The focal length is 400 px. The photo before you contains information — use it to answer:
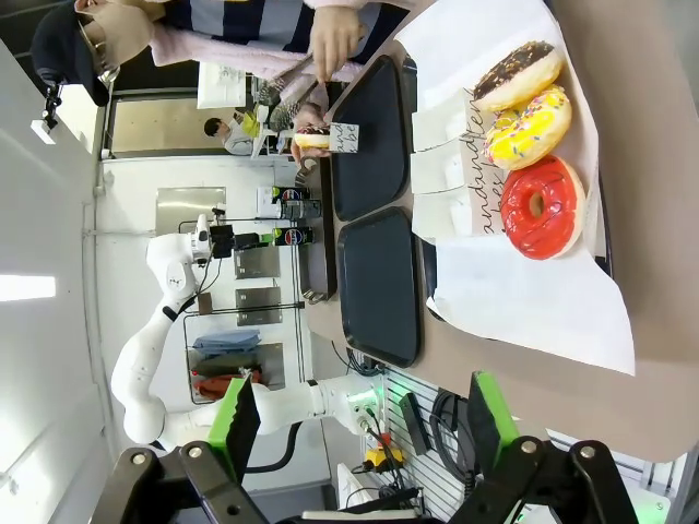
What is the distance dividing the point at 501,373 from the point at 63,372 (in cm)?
310.3

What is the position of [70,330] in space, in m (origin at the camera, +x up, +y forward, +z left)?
(-0.441, 2.619, 2.161)

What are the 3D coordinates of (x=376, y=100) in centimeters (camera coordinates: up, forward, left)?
(29.6, 63.5, -5.5)

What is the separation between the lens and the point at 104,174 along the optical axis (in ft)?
10.416

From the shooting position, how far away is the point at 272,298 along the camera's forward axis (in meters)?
3.464

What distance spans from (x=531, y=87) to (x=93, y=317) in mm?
3617

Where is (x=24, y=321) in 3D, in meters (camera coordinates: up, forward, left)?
(-0.309, 2.009, 2.097)

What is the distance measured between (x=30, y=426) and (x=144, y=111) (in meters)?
2.905

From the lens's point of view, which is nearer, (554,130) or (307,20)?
(554,130)

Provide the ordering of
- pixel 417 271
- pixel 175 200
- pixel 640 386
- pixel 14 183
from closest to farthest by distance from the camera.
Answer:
pixel 640 386
pixel 417 271
pixel 14 183
pixel 175 200

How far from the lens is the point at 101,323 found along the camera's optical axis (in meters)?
3.154

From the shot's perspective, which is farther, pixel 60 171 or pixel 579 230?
pixel 60 171

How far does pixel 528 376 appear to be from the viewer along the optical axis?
0.406 metres

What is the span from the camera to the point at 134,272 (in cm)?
324.3

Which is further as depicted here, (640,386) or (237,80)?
(237,80)

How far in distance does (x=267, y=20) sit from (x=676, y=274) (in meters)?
0.723

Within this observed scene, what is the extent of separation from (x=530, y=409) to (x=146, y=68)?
419.5cm

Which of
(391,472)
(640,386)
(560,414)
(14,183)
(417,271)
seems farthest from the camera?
(14,183)

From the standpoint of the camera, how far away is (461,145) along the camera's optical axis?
1.252 feet

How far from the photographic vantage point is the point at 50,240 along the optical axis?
240.8 cm

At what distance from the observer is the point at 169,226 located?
3333 mm

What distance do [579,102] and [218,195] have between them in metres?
3.483

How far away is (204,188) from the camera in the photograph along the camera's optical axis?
3.408 metres
